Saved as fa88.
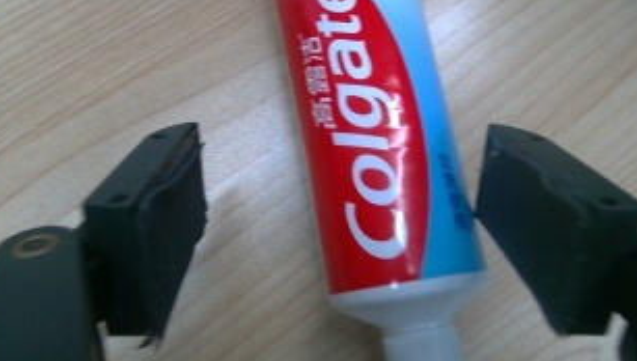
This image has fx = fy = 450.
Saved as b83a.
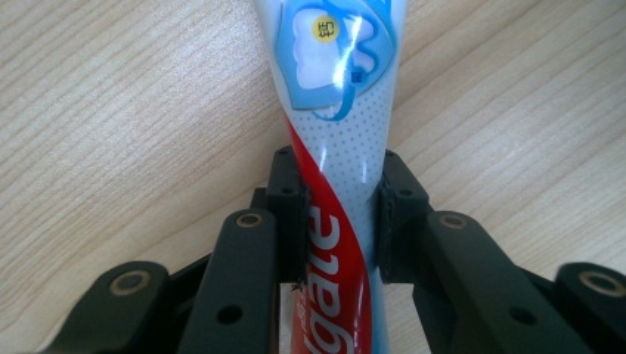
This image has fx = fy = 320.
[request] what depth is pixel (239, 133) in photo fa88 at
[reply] 0.134 metres
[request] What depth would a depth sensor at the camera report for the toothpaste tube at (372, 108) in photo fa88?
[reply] 0.107 metres
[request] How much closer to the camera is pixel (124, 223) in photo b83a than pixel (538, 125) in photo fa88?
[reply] 0.025 metres
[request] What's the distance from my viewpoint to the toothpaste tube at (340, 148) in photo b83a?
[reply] 0.077 metres
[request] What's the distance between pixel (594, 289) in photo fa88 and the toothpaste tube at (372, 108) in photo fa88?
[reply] 0.057 metres
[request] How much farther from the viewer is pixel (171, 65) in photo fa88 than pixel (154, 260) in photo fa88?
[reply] 0.061 metres
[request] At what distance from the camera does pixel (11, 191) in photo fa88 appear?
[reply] 0.126 metres
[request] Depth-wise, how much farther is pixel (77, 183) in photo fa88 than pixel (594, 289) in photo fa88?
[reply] 0.054 metres
